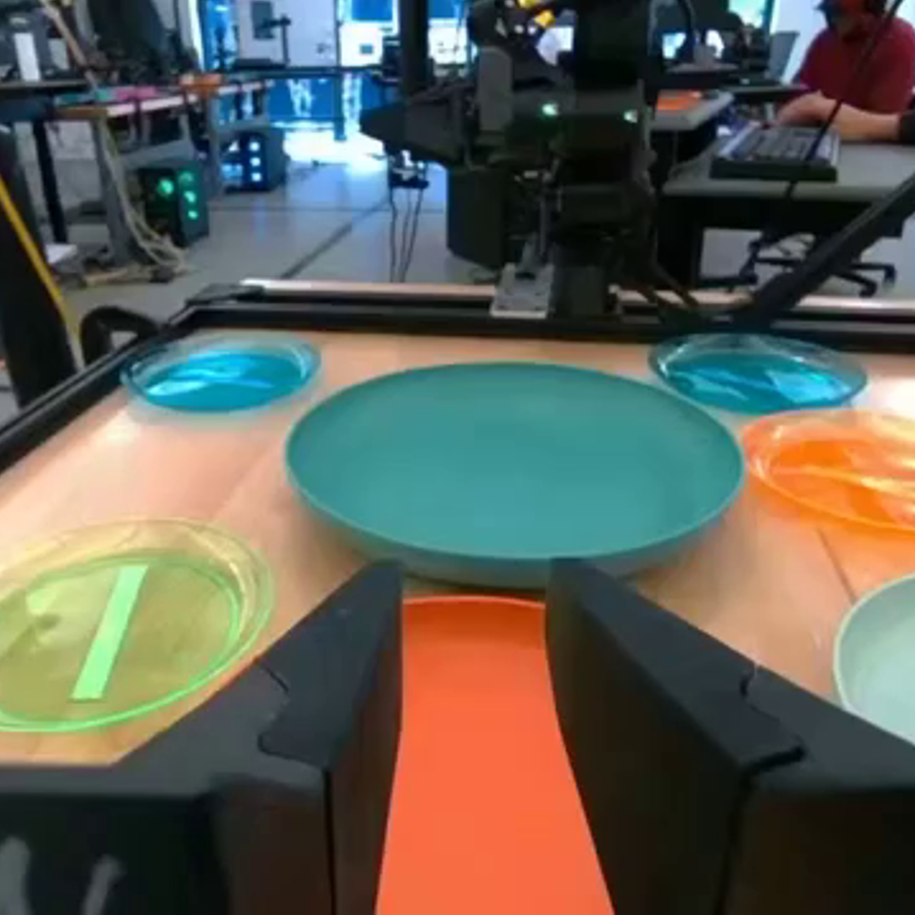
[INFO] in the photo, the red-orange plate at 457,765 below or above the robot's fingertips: below
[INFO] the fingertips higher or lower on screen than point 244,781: higher
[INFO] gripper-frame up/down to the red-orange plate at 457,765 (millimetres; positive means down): 153
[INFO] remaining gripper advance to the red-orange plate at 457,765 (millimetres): 152
